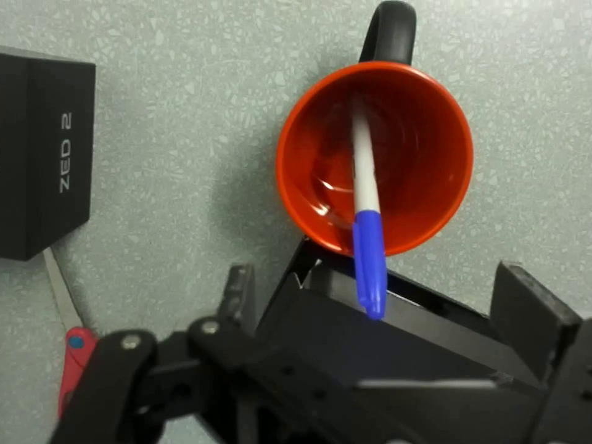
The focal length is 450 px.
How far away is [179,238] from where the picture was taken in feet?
1.007

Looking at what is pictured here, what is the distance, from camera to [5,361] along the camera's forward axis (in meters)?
0.335

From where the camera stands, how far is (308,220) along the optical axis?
221mm

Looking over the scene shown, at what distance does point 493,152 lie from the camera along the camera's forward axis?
0.288m

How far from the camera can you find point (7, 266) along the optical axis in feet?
1.027

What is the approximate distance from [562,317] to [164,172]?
238 mm

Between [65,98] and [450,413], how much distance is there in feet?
0.794

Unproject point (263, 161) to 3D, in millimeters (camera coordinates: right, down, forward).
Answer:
(-21, -39, 291)

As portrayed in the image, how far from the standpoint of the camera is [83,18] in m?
0.267

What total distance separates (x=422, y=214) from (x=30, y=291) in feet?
0.900

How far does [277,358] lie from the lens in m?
0.095

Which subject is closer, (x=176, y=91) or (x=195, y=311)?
(x=176, y=91)

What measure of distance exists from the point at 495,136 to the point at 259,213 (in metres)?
0.157

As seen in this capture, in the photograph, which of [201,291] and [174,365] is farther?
[201,291]

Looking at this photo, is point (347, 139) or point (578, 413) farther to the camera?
point (347, 139)

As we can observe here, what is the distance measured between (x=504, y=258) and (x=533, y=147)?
0.075 metres

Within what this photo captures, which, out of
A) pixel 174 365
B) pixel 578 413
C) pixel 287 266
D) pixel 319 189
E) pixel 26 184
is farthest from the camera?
pixel 287 266

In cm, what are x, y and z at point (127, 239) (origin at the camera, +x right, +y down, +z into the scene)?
(-11.6, 1.2, 30.7)

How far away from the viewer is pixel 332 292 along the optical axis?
0.242 metres

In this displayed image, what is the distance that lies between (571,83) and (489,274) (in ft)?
0.420

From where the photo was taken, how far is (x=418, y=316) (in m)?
0.252

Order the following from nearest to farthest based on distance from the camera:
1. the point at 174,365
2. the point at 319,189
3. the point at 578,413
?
the point at 578,413 → the point at 174,365 → the point at 319,189

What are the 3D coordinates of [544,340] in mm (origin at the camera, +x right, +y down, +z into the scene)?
(71, 34, 131)
